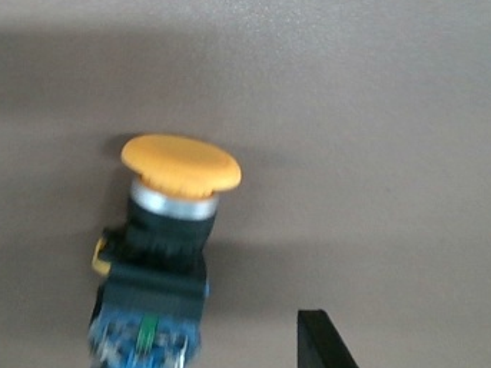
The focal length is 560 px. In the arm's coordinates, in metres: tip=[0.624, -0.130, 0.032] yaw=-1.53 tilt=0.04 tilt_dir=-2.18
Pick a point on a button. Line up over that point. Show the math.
Button: pixel (161, 255)
Going straight down, the gripper lands at: (135, 304)
Offset right in the image: about 0.009 m
Offset up in the image: about 0.014 m
Image right, in the arm's axes = (cos(yaw), sin(yaw)) = (cos(-1.53), sin(-1.53)) = (0.041, -0.999)
Image up, in the arm's axes = (-sin(yaw), cos(yaw)) = (0.999, 0.041)
Move = offset right * image right + offset up * image up = 0.009 * (0.041, -0.999) + 0.014 * (0.999, 0.041) = (0.014, -0.008) m
New position = tip + move = (0.624, -0.130) + (0.014, -0.008) = (0.638, -0.138) m
Distance to move = sqrt(0.014^2 + (-0.008)^2) = 0.016 m
Already lined up (within 0.02 m)? 0.016 < 0.02, so yes
